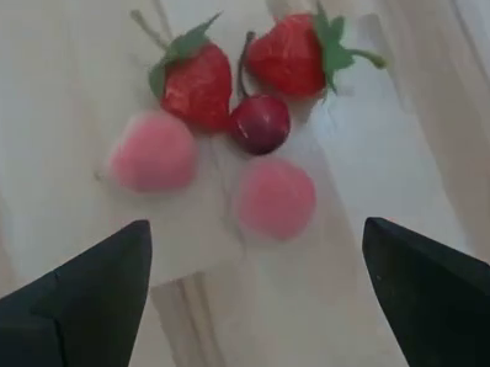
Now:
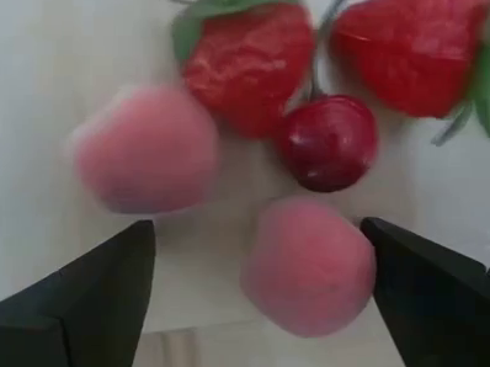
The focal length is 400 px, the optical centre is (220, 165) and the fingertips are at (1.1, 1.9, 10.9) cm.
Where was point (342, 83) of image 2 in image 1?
[261, 90]
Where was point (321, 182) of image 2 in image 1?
[262, 148]
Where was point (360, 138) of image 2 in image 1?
[277, 116]
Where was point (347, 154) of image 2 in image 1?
[272, 127]
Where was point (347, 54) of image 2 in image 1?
[255, 70]
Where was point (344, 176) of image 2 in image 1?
[274, 141]
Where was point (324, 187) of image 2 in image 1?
[264, 150]
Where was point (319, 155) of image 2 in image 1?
[255, 131]
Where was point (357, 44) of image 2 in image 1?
[258, 63]
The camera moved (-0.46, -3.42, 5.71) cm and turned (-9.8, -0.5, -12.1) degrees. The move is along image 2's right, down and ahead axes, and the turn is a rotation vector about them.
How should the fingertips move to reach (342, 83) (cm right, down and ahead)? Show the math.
Same point in image 1: (261, 90)
Lens distortion: small
With the camera's turn undone = (261, 90) rotated by (9.8, 0.5, 12.1) degrees = (289, 28)
Parallax in y = 28 - 83 = -55 px
Pixels from centre = 28 - 165 = -137 px
Depth = (focal length * move down - pixels from centre * move ahead) / parallax = (400 * (-3.42) - (-137) * 5.71) / (-55) = (-1368 - (-782.27)) / (-55) = -585.73 / (-55) = 10.6 cm
Right of the camera = (x - centre x) * depth / focal length = (342 - 220) * 10.6 / 400 = 3.2 cm
Down from the camera = (y - centre y) * depth / focal length = (83 - 165) * 10.6 / 400 = -2.2 cm
From the fingertips = (right, down, depth) - fingertips = (3.2, -2.2, 10.6) - (1.1, 1.9, 10.9) = (2.1, -4.1, -0.3) cm
Between the fingers? no
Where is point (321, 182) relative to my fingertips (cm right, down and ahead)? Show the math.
Same point in image 1: (262, 148)
Lens distortion: small
With the camera's turn undone = (262, 148) rotated by (9.8, 0.5, 12.1) degrees = (276, 89)
Parallax in y = 89 - 182 = -93 px
Pixels from centre = 89 - 165 = -76 px
Depth = (focal length * move down - pixels from centre * move ahead) / parallax = (400 * (-3.42) - (-76) * 5.71) / (-93) = (-1368 - (-433.96)) / (-93) = -934.04 / (-93) = 10.0 cm
Right of the camera = (x - centre x) * depth / focal length = (321 - 220) * 10.0 / 400 = 2.5 cm
Down from the camera = (y - centre y) * depth / focal length = (182 - 165) * 10.0 / 400 = 0.4 cm
From the fingertips = (right, down, depth) - fingertips = (2.5, 0.4, 10.0) - (1.1, 1.9, 10.9) = (1.4, -1.5, -0.9) cm
Between the fingers? maybe
